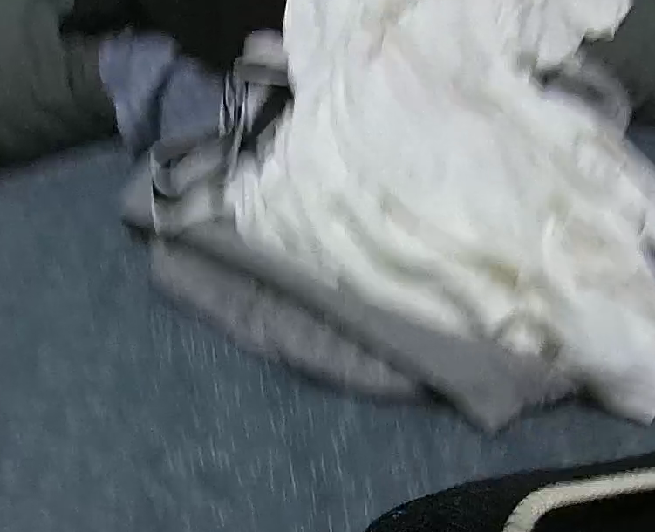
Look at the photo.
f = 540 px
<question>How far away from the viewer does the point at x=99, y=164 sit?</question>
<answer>In this image, the depth of the point at x=99, y=164 is roughly 43 centimetres.</answer>
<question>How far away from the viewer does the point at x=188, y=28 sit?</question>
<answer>In this image, the depth of the point at x=188, y=28 is roughly 40 centimetres.</answer>
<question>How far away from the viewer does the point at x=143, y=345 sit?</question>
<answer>In this image, the depth of the point at x=143, y=345 is roughly 29 centimetres.</answer>
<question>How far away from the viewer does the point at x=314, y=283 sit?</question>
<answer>In this image, the depth of the point at x=314, y=283 is roughly 28 centimetres.</answer>
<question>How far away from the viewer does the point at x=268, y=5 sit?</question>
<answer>In this image, the depth of the point at x=268, y=5 is roughly 42 centimetres.</answer>
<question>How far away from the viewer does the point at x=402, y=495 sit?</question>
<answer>In this image, the depth of the point at x=402, y=495 is roughly 23 centimetres.</answer>
